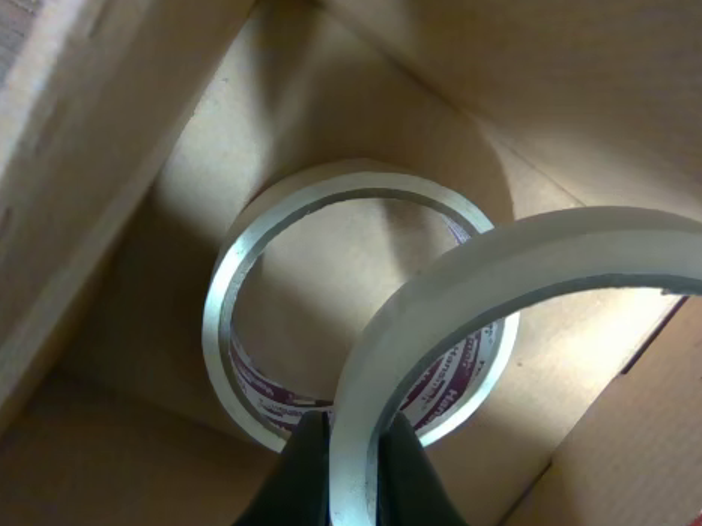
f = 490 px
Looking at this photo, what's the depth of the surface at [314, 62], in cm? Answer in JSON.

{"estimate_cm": 13.3}

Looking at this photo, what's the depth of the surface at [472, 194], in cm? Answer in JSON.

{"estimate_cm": 15.5}

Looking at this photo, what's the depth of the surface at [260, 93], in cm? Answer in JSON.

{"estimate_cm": 13.3}

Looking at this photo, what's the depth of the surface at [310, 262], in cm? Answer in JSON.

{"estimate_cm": 15.2}

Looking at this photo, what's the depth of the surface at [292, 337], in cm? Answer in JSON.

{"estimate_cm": 16.0}

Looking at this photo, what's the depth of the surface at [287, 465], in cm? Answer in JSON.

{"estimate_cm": 7.0}

